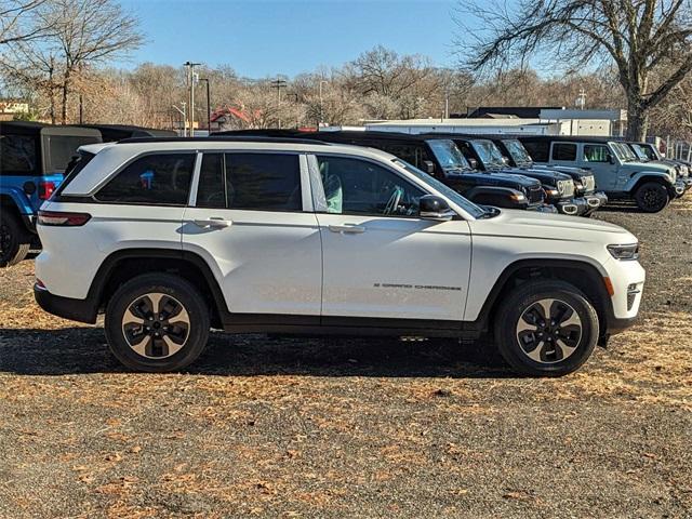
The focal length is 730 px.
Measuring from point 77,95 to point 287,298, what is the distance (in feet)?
83.0

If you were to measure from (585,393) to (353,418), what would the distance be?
5.86 ft

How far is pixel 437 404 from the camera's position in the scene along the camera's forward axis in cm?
498

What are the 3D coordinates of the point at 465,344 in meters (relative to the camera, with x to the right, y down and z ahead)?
(1.09, 0.77, 6.61)

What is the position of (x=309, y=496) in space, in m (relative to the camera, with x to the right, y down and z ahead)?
(-0.18, 1.19, 3.65)

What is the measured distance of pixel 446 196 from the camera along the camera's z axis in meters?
5.70

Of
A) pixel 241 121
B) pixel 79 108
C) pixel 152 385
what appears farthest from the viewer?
pixel 241 121

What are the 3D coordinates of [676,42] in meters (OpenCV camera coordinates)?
(12.51, -8.21, 27.53)

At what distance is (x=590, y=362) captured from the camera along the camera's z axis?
238 inches

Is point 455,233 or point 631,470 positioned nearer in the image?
point 631,470

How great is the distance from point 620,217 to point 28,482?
17354 mm

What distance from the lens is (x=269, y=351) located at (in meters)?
6.36

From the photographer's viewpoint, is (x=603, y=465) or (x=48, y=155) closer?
(x=603, y=465)

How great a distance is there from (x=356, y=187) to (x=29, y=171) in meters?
6.23

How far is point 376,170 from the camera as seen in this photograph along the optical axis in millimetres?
5645

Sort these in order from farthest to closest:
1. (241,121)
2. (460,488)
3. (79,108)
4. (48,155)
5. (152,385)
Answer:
(241,121)
(79,108)
(48,155)
(152,385)
(460,488)

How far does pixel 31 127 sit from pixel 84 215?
5452 millimetres

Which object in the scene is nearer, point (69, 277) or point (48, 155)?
point (69, 277)

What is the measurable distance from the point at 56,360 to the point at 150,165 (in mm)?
1827

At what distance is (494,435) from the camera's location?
445 centimetres

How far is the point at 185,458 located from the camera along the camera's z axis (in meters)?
4.09

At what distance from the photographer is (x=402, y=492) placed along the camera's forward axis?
3699 mm

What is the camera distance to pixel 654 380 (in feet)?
18.3
